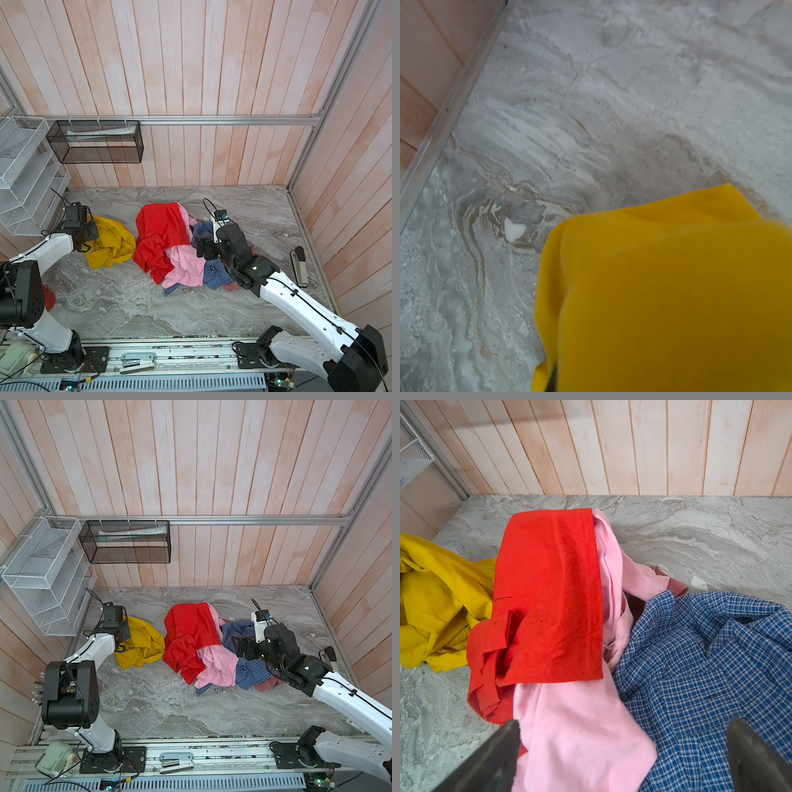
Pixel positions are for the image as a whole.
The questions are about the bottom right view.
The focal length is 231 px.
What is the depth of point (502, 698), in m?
0.25
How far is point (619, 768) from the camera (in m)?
0.20
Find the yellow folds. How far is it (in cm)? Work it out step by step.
Position in the image: (426, 604)
Edge pixels: (417, 666), (429, 541)
Apparent size = √((429 - 417)² + (666 - 541)²) = 126 px
Actual size ≈ 19.7 cm
Distance from the camera = focal length × actual size / apparent size = 231 × 19.7 / 126 = 36.1 cm
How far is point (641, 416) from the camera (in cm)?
43.8
